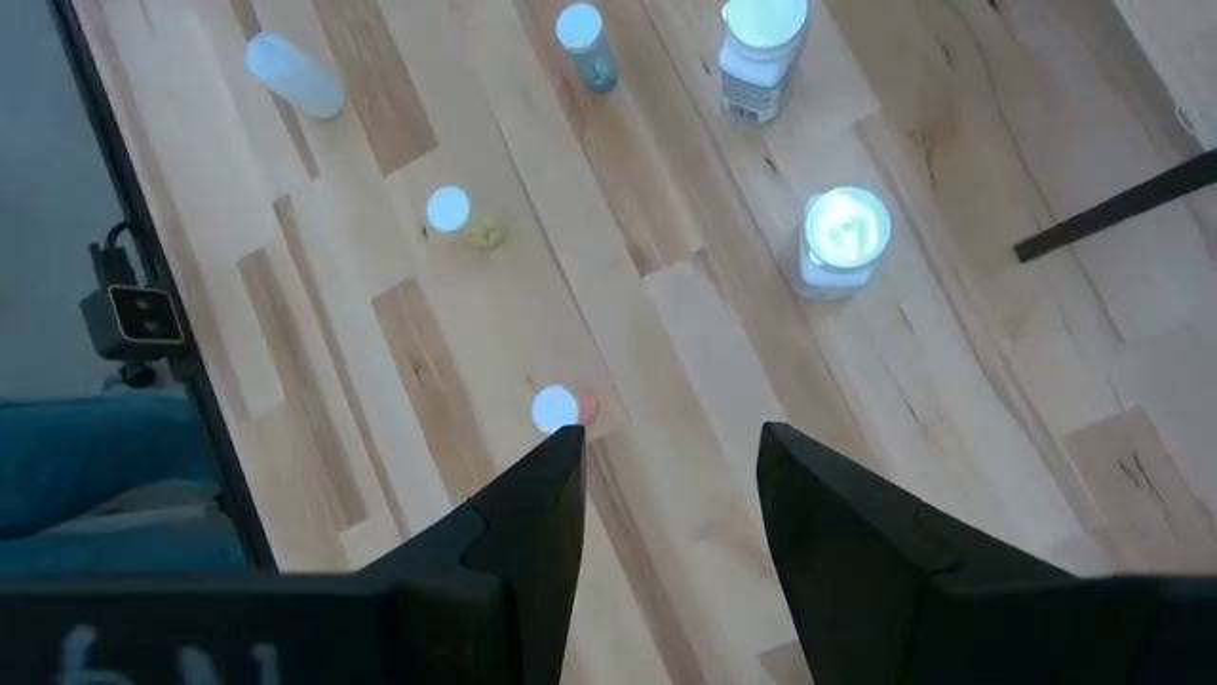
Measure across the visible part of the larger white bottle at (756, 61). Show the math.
Actual span ≈ 3.8 cm
Edges: (719, 61), (793, 61)
Apparent span = 793 - 719 = 74 px
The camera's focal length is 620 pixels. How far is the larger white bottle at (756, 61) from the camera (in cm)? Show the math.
Distance = focal length * actual span / apparent span = 620 * 3.8 / 74 = 31.8 cm
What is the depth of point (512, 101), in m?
0.417
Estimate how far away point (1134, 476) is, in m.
0.335
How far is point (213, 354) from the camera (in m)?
0.454
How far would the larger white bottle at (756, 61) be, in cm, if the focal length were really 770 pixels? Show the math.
Distance = focal length * actual span / apparent span = 770 * 3.8 / 74 = 39.5 cm
